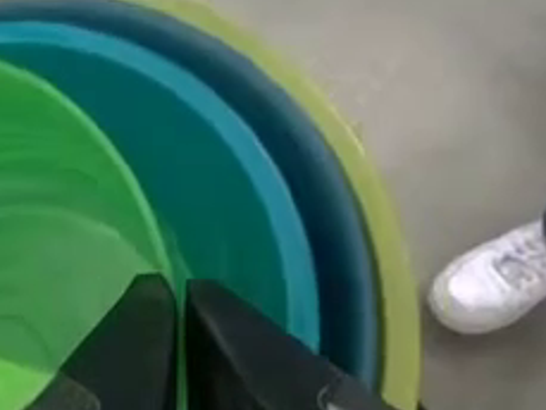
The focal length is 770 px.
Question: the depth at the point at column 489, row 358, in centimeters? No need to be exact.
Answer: Approximately 107 cm.

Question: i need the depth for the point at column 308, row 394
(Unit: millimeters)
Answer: The camera is 73 mm from the point at column 308, row 394.

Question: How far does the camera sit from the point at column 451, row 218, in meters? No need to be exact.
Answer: I'd estimate 1.13 m.

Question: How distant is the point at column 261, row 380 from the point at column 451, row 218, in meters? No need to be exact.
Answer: Close to 1.08 m.

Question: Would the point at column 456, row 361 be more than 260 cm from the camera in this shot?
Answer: Nope

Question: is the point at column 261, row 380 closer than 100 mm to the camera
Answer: Yep

